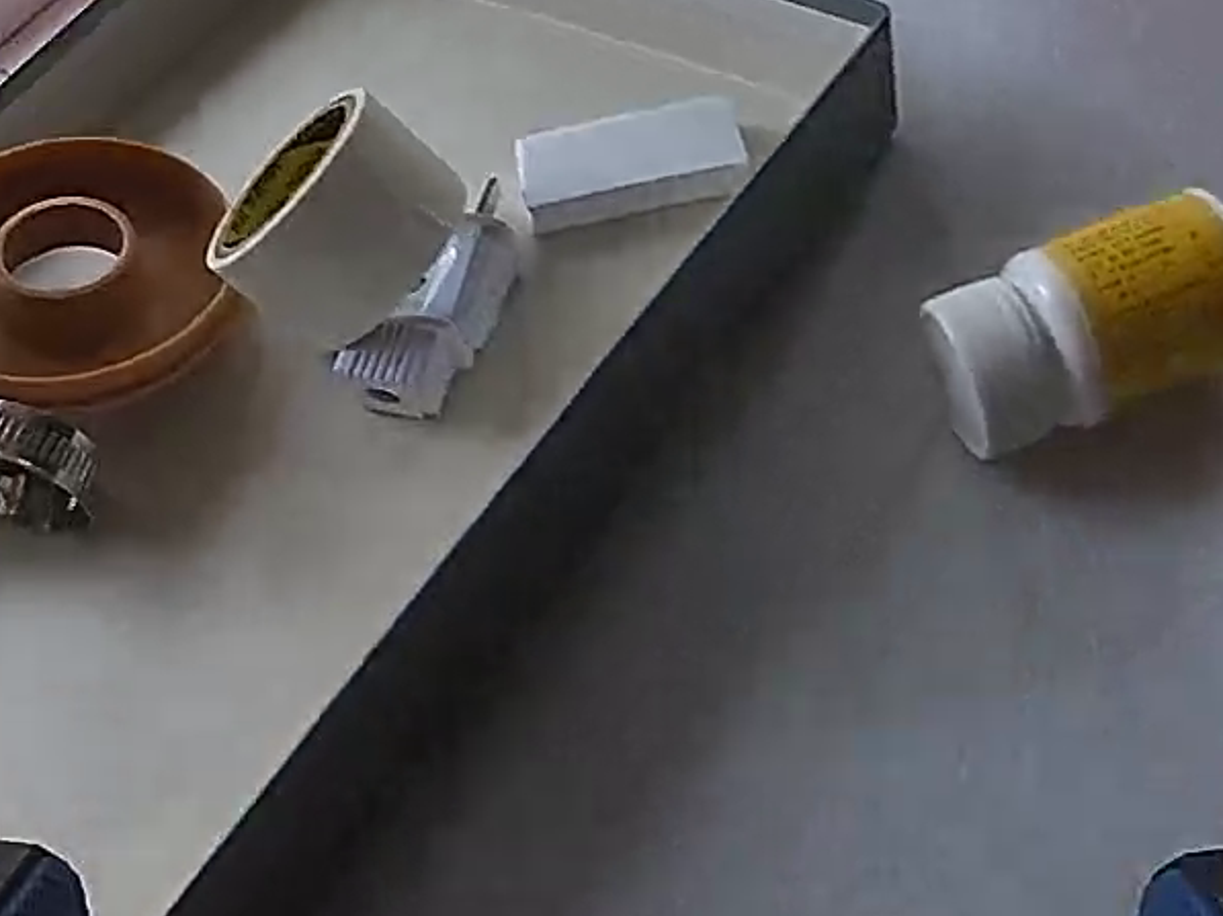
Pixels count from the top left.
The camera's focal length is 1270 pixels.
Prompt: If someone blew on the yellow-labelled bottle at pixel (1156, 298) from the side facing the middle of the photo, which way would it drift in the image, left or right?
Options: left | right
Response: right

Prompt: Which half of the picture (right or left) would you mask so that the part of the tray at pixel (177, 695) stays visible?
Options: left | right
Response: right

